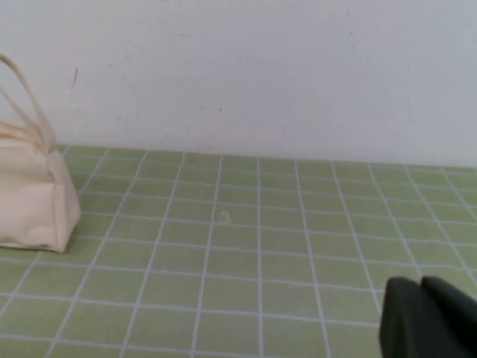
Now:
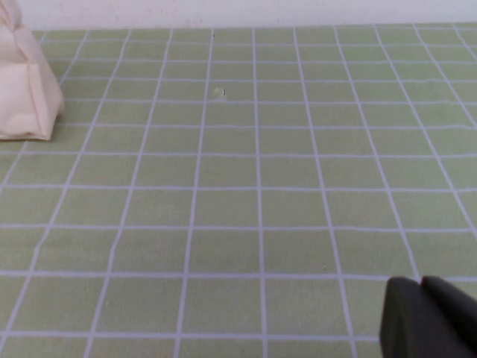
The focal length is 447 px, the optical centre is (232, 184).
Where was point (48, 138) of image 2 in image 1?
[62, 250]
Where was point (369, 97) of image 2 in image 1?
[364, 230]
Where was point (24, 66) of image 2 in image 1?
[51, 186]
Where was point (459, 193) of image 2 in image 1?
hidden
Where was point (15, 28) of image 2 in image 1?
[48, 153]
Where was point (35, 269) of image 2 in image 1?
out of view
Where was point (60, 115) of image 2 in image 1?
[76, 228]
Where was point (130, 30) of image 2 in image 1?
[146, 151]
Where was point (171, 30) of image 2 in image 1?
[184, 153]
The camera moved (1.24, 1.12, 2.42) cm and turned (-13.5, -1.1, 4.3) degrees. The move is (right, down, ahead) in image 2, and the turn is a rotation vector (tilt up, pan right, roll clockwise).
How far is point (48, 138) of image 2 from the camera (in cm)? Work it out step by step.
Same point in image 1: (62, 250)
Lens distortion: small
Corrected for the turn = (62, 250) rotated by (13.5, 1.1, -4.3) degrees = (75, 156)
Parallax in x = 75 - 48 = 27 px
Pixels from centre = 75 - 232 = -157 px
Depth = (focal length × move right - pixels from centre × move ahead) / parallax = (447 × 1.24 - (-157) × 2.42) / 27 = (554.28 - (-379.94)) / 27 = 934.22 / 27 = 34.6 cm
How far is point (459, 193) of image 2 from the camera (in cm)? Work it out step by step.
Same point in image 1: hidden, so can't triangulate
Depth by eye ≈ 32.6 cm
